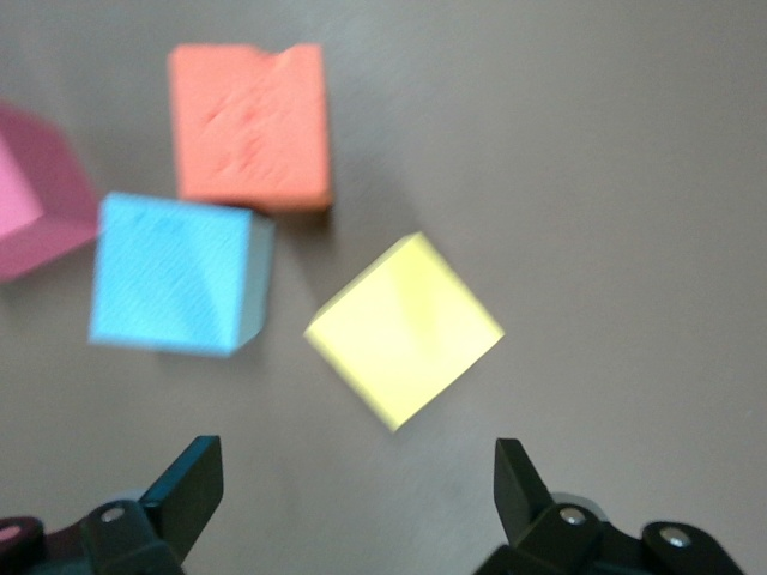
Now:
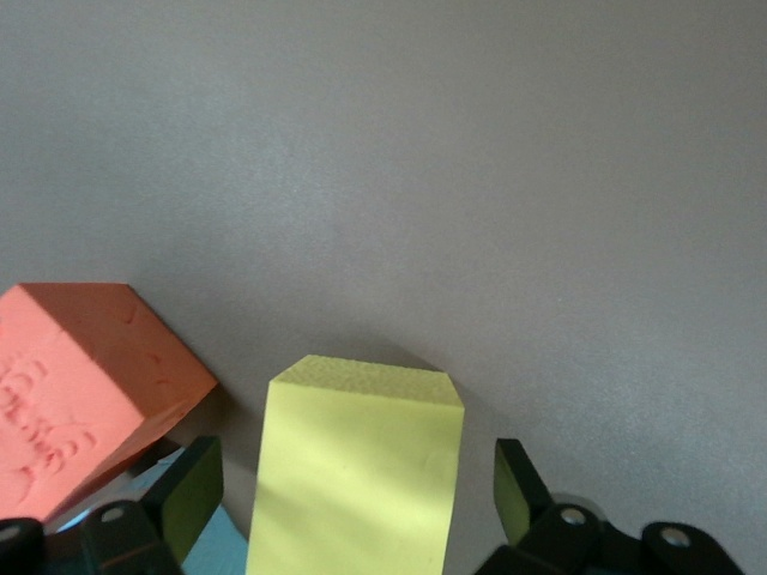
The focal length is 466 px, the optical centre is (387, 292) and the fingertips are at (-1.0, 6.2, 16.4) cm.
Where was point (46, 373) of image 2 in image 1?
[290, 111]
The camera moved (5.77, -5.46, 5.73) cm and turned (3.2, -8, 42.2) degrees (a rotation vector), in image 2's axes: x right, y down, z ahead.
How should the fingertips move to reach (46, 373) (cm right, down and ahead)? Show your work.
Same point in image 1: (290, 111)
Lens distortion: small
Corrected for the turn = (290, 111) rotated by (-3.2, 8, -42.2) degrees = (270, 227)
Shift in x = 270 − 46 = 224 px
Pixels from centre = 270 − 387 = -117 px
Depth = (focal length × move right − pixels from centre × move ahead) / shift = (466 × 5.77 − (-117) × 5.73) / 224 = (2688.82 − (-670.41)) / 224 = 3359.23 / 224 = 15.0 cm
Right of the camera = (x − centre x) × depth / focal length = (46 − 387) × 15.0 / 466 = -11.0 cm
Down from the camera = (y − centre y) × depth / focal length = (373 − 292) × 15.0 / 466 = 2.6 cm
Offset = (right, down, depth) − fingertips = (-11.0, 2.6, 15.0) − (-1.0, 6.2, 16.4) = (-10.0, -3.6, -1.4) cm
Between the fingers? no
